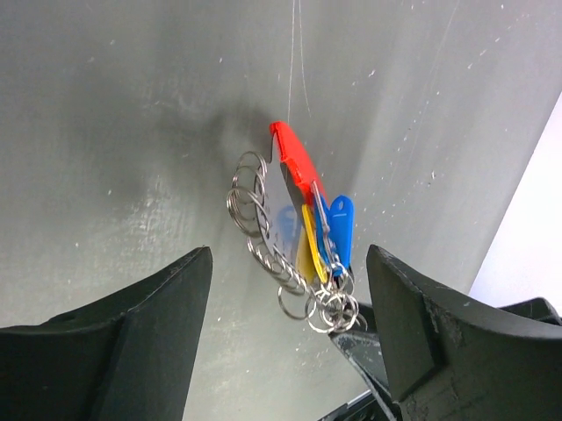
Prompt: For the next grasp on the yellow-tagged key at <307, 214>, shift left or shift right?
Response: right

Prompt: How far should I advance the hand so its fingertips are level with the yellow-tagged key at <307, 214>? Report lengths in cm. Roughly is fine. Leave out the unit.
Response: 4

